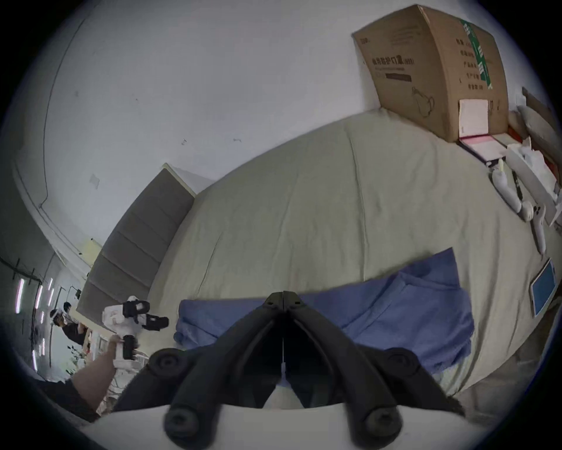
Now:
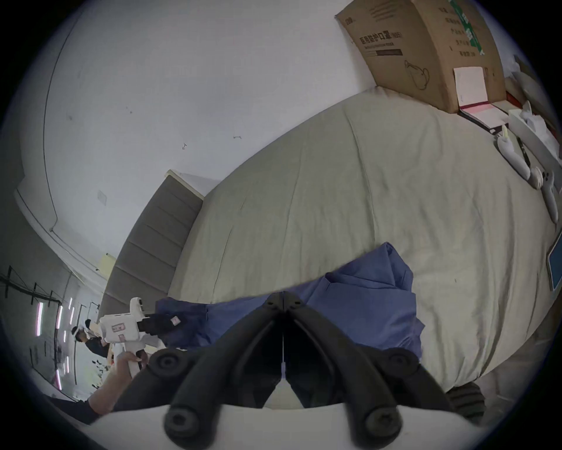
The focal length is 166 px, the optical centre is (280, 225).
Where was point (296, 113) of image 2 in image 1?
[299, 124]
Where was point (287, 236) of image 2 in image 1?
[278, 246]
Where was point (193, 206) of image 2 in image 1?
[184, 203]
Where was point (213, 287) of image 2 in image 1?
[199, 288]
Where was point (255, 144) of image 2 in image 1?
[254, 149]
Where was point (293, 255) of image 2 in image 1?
[283, 266]
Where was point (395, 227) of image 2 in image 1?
[384, 248]
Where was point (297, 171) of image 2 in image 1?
[293, 182]
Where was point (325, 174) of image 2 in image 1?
[321, 189]
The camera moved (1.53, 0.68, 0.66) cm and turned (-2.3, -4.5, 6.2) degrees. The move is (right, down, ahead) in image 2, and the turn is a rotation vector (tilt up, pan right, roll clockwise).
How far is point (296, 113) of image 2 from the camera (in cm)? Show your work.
Same point in image 1: (299, 124)
Lens distortion: too large to triangulate
Estimated depth ≈ 84.2 cm
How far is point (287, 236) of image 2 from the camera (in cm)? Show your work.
Same point in image 1: (278, 246)
Lens distortion: small
Corrected for the turn = (278, 246) rotated by (2.3, 4.5, -6.2) degrees = (293, 239)
Shift in x = 293 - 287 = 6 px, too small to triangulate
Estimated depth ≈ 41.8 cm
